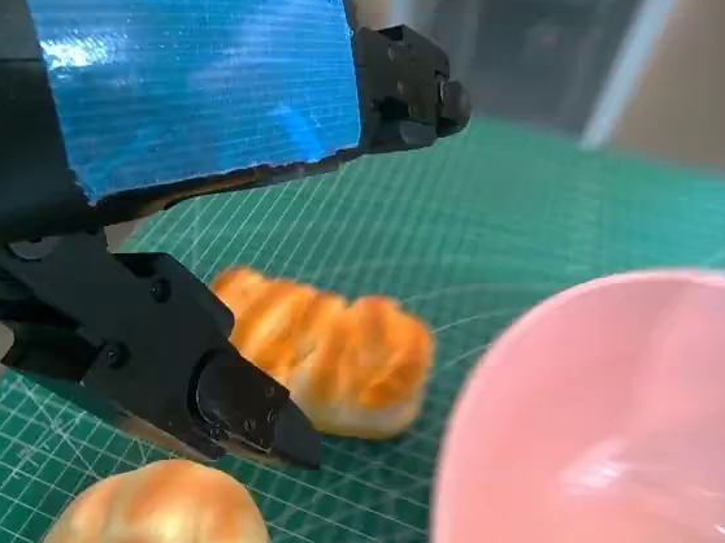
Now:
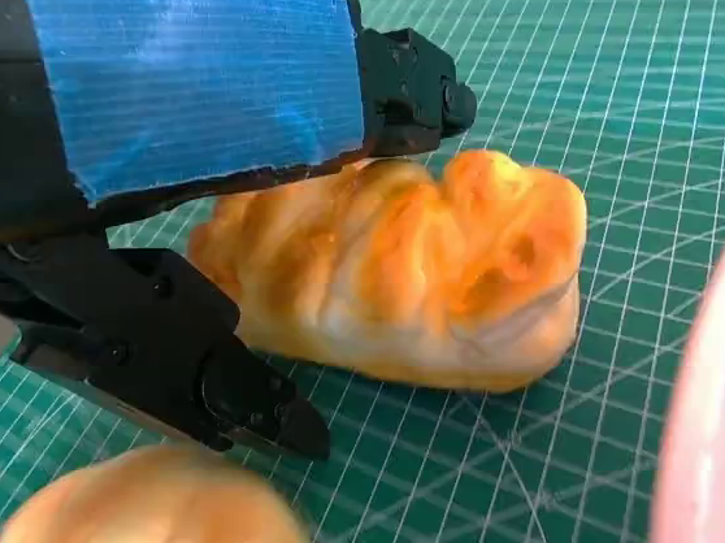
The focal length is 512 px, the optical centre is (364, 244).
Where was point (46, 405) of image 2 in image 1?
[33, 438]
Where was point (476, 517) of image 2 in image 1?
[356, 504]
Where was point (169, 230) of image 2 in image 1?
hidden
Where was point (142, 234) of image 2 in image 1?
hidden
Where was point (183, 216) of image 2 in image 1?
hidden
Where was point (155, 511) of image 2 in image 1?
[187, 495]
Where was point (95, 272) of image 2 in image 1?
on the gripper
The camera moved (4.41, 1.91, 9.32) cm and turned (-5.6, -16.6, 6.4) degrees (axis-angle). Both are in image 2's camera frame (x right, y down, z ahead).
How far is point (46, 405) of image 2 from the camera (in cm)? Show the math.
Same point in image 1: (33, 438)
Lens distortion: small
With the camera's turn undone = (33, 438) rotated by (5.6, 16.6, -6.4) degrees = (237, 386)
Disparity in x = 237 − 46 = 191 px
Pixels from centre = 237 − 364 = -127 px
Depth = (focal length × move right − pixels from centre × move ahead) ÷ disparity = (512 × 4.41 − (-127) × 9.32) ÷ 191 = (2257.92 − (-1183.64)) ÷ 191 = 3441.56 ÷ 191 = 18.0 cm
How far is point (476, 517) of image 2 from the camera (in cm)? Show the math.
Same point in image 1: (356, 504)
Lens distortion: small
With the camera's turn undone = (356, 504) rotated by (5.6, 16.6, -6.4) degrees = (532, 445)
Disparity in y = 445 − 517 = -72 px
Pixels from centre = 445 − 244 = 201 px
Depth = (focal length × move down − pixels from centre × move ahead) ÷ disparity = (512 × 1.91 − 201 × 9.32) ÷ (-72) = (977.92 − 1873.32) ÷ (-72) = -895.4 ÷ (-72) = 12.4 cm
